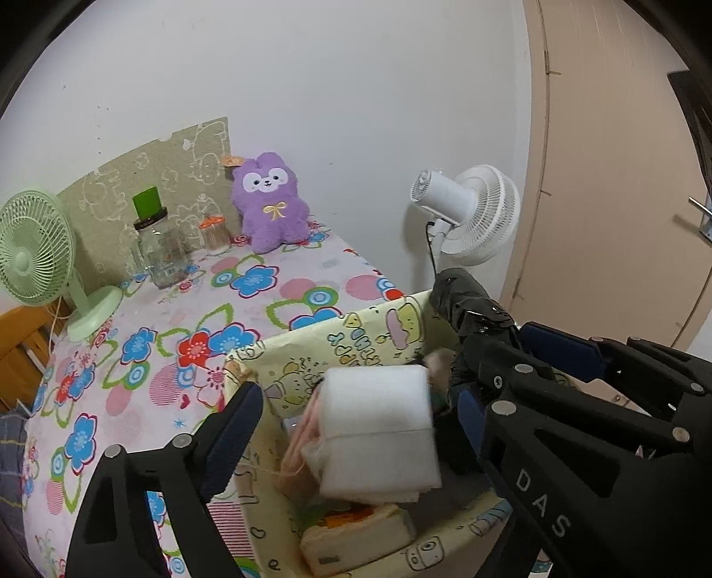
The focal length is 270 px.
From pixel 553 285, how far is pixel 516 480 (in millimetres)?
1185

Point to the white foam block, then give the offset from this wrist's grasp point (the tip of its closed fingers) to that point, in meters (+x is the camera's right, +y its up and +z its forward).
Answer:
(378, 427), offset (0.011, -0.028, 0.009)

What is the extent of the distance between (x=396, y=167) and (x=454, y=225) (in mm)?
223

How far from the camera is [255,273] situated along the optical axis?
0.43 m

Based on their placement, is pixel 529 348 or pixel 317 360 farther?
pixel 317 360

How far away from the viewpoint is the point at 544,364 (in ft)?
0.27

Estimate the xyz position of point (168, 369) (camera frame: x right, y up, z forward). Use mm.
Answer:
(-238, -73, 277)

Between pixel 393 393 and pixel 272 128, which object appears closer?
pixel 393 393

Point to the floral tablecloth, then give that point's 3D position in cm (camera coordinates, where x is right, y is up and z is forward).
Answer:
[147, 338], at (-31.7, -4.1, 32.0)

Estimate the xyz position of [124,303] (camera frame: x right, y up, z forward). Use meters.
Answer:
(-0.473, 0.016, 0.404)

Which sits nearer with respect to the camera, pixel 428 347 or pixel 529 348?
pixel 529 348

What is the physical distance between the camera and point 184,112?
1.185 ft

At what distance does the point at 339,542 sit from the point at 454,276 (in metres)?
0.16

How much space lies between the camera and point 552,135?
0.66 m

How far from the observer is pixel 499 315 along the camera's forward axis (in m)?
0.13

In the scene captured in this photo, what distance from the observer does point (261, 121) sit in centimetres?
45.8

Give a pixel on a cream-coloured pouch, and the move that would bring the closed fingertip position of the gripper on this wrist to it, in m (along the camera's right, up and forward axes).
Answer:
[356, 540], offset (-0.001, -0.072, -0.037)

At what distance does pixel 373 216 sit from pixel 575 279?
2.673 ft

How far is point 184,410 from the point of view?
0.765 feet

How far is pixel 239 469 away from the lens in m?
0.10
